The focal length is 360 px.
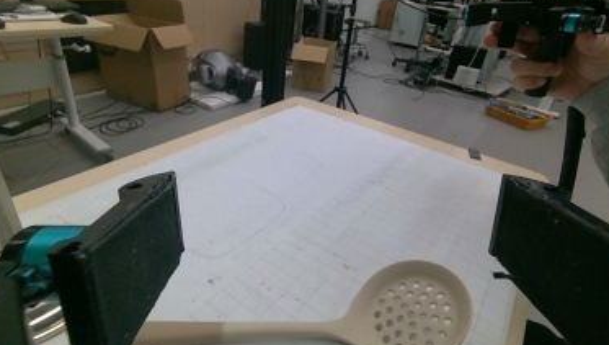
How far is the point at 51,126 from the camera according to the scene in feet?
6.51

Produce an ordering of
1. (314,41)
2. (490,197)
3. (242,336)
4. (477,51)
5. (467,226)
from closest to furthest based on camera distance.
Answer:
1. (242,336)
2. (467,226)
3. (490,197)
4. (314,41)
5. (477,51)

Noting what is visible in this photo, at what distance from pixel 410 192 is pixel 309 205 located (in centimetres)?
16.7

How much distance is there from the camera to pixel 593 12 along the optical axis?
1.118 ft

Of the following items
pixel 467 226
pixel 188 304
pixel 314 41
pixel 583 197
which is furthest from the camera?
pixel 314 41

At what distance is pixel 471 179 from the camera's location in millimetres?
607

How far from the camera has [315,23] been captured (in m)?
3.81

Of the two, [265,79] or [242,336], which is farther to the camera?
[265,79]

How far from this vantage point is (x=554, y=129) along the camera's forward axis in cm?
283.9

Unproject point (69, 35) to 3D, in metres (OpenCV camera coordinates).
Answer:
(-0.914, -0.534, 1.356)

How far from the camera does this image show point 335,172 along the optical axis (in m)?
0.57

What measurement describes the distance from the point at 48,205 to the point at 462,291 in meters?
0.47

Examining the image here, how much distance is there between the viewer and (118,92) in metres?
2.41

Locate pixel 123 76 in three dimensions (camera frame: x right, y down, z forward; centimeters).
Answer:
(-119.6, -63.6, 231.4)

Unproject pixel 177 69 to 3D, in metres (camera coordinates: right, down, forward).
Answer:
(-0.845, -0.683, 2.335)

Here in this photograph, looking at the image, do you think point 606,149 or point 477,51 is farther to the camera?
point 477,51

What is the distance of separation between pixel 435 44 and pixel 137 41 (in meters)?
3.93

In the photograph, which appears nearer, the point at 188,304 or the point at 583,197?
the point at 188,304

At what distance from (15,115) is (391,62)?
3.65m

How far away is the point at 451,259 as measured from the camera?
424 millimetres

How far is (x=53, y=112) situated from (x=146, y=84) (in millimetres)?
547

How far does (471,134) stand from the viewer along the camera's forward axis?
8.422 feet

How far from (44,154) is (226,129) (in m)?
1.54
